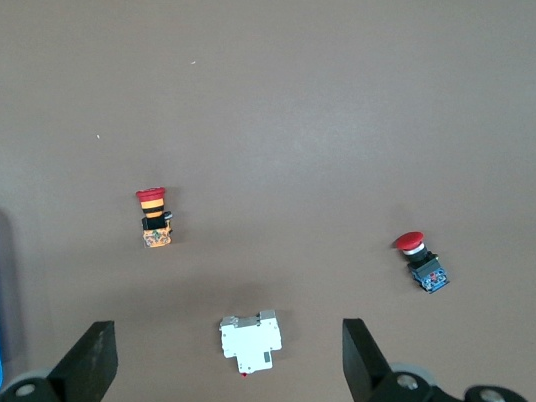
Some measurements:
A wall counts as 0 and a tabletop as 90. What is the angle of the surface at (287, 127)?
90 degrees.
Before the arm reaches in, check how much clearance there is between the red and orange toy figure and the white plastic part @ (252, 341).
13 cm.
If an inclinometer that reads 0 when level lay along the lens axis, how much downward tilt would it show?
86 degrees.
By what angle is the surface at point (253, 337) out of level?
1 degree.
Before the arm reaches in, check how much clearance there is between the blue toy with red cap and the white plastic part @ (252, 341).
19 cm.
